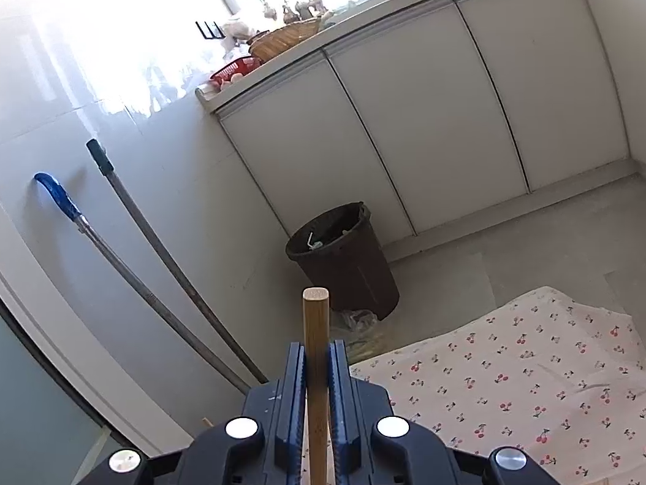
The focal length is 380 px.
In the comparison between the cherry-print cloth near <554, 377> and the dark bin near <350, 264>, the closer to the camera is the cherry-print cloth.
Width-wise, the dark bin near <350, 264> comes in at 21.2 centimeters.
The distance between the lens and the basket near <275, 42> is 105.9 centimeters.
